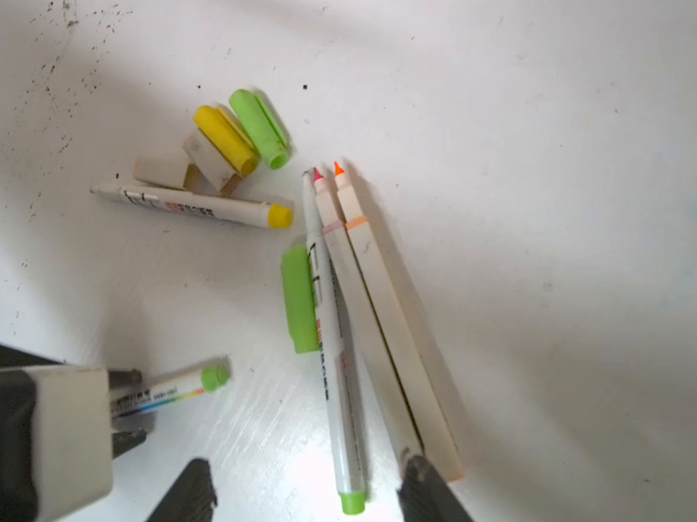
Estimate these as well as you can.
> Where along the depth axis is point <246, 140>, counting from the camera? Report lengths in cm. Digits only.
19.4
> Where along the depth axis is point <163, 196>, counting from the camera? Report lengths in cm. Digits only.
19.7
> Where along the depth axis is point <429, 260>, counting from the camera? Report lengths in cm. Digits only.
16.6
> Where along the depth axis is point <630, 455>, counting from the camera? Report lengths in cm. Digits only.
14.0
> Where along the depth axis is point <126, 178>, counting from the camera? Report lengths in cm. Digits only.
21.9
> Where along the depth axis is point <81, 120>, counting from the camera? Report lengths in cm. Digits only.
23.7
